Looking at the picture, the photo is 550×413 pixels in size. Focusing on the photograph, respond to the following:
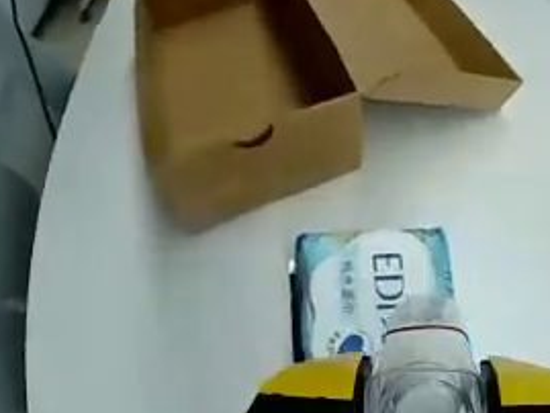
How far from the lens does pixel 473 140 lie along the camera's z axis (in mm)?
347

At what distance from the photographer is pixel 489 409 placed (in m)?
0.078

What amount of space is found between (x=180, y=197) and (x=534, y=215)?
276 mm

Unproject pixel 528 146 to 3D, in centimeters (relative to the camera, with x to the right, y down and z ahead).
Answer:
(22.2, -5.2, 33.2)

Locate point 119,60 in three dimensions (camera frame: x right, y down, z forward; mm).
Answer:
(-199, -164, 483)

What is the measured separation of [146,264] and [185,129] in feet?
0.426

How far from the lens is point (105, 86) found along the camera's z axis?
46.5cm

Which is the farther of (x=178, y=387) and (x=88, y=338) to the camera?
(x=88, y=338)

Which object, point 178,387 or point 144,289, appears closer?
point 178,387

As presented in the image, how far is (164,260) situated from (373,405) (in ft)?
0.919

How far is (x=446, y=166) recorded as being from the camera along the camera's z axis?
0.339 meters

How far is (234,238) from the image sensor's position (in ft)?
1.136

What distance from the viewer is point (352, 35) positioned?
12.87 inches

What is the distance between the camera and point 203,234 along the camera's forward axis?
353 millimetres

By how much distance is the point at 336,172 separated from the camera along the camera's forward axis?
345mm

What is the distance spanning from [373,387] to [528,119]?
1.152ft

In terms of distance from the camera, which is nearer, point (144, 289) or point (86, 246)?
point (144, 289)

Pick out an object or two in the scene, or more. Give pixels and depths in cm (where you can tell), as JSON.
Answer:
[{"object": "clear bottle", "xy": [422, 393]}, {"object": "wipes pack", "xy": [373, 291], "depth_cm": 23.9}]
